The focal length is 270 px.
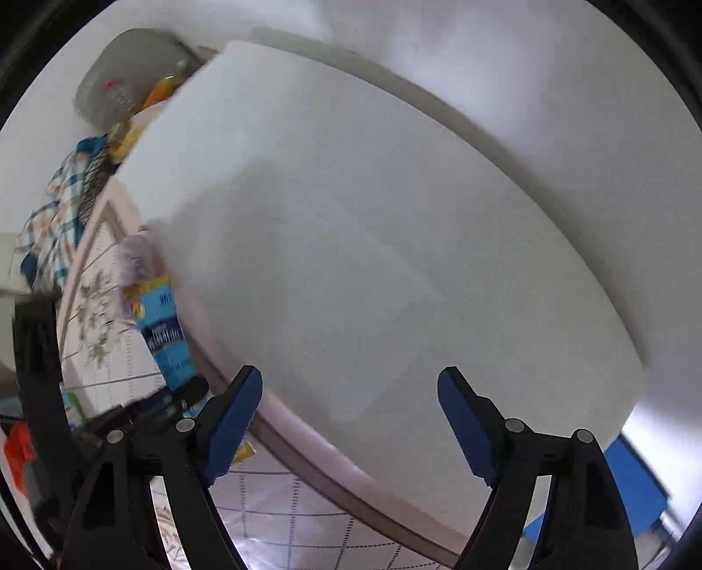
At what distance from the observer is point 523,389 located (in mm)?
181

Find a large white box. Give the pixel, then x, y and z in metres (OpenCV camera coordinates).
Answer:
[373, 245], at (0.019, -0.039, 0.201)

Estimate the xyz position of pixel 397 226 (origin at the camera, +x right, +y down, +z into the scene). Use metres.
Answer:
(0.037, -0.054, 0.199)

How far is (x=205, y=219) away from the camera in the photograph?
223mm

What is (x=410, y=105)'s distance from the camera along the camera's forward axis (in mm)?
201

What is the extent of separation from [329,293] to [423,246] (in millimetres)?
80

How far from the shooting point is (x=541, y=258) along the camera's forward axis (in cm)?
18.2

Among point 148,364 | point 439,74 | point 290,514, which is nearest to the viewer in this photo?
point 439,74

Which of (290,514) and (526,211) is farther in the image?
(290,514)

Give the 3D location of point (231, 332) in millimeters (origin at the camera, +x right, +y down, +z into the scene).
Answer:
(-100, 29, 215)

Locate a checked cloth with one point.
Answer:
[48,219]

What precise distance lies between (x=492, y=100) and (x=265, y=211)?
22.4 cm

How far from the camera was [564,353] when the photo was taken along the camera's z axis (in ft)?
0.576

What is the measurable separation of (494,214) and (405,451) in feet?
0.676

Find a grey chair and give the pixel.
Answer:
(127, 75)

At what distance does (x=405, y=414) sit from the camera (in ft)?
0.637

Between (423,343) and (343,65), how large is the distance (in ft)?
0.956

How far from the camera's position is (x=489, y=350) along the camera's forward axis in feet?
0.612

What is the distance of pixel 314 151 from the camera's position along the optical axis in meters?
0.209

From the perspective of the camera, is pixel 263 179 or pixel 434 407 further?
pixel 263 179
